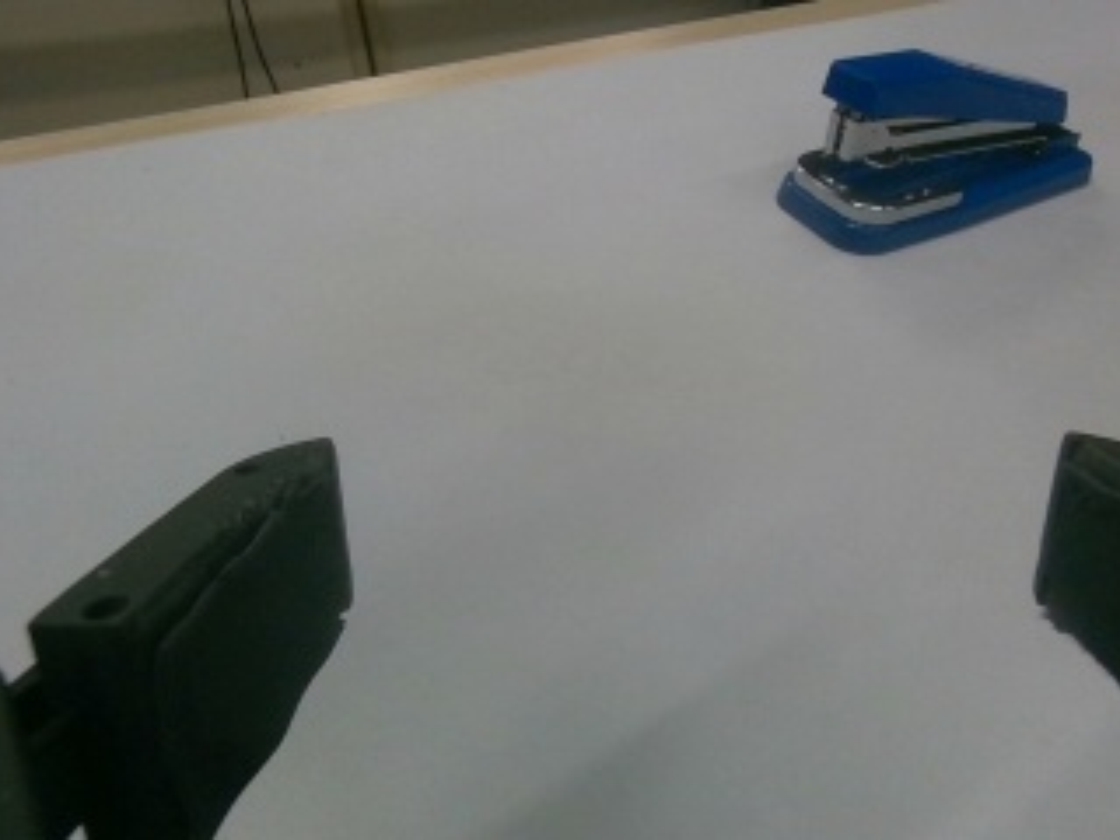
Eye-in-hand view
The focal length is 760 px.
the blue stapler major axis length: 11.3 centimetres.
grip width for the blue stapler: 6.6 centimetres.
